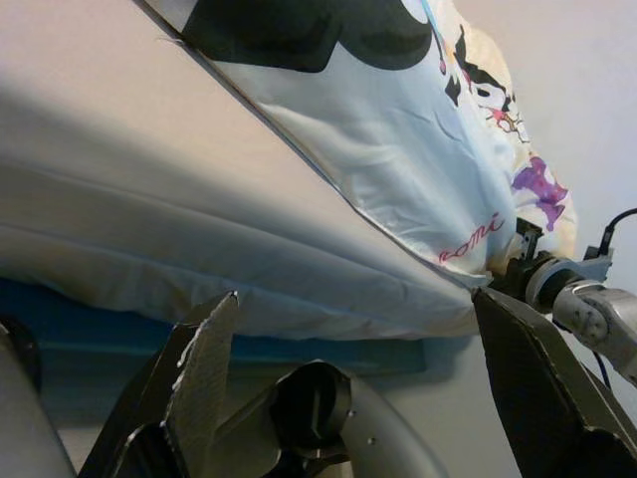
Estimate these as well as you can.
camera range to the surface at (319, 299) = 373mm
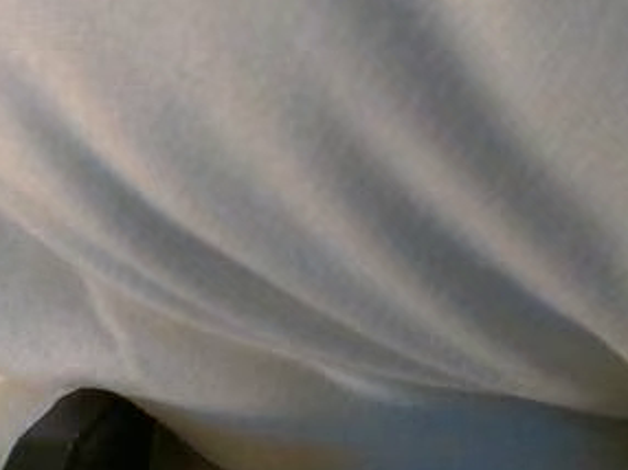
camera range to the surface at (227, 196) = 69mm
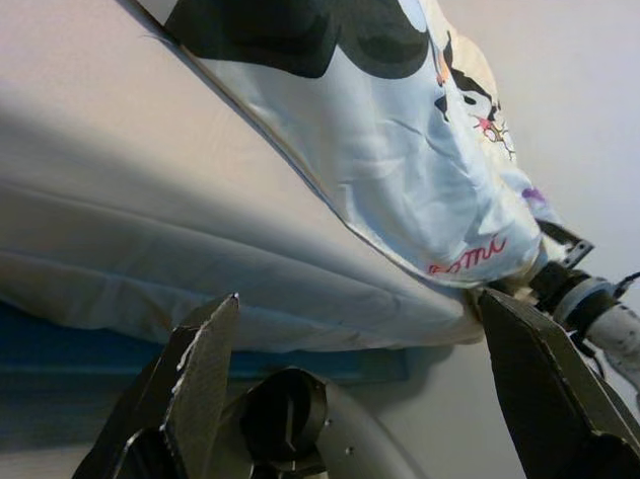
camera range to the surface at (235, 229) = 235mm
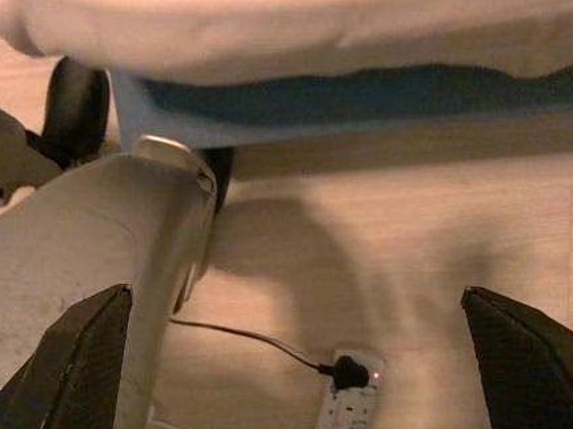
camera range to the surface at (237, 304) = 660mm
